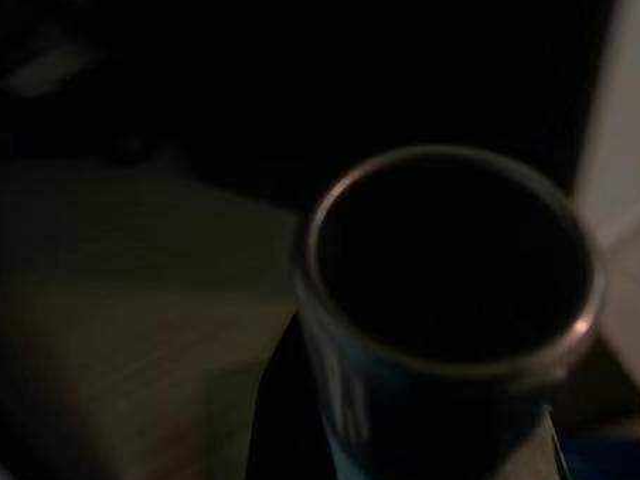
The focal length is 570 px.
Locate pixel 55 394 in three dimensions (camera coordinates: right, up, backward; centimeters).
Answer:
(-42.0, -24.4, -92.0)

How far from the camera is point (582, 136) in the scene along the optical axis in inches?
28.36

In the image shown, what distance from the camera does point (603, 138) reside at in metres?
0.737

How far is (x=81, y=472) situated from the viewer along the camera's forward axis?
81.0cm

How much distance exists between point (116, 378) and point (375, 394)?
932mm

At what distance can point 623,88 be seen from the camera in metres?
0.703

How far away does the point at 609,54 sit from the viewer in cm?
64.4

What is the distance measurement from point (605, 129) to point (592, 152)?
34 mm

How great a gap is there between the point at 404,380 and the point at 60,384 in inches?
38.44

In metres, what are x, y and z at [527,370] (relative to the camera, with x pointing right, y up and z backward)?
(0.030, -0.019, -0.080)

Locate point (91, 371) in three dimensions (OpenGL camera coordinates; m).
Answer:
(-0.376, -0.215, -0.947)

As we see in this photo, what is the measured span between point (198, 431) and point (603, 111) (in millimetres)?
732

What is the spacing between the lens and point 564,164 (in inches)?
29.88

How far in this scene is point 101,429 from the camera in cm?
87.8

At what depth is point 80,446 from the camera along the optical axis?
2.830 feet

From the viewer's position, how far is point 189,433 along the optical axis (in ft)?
2.824
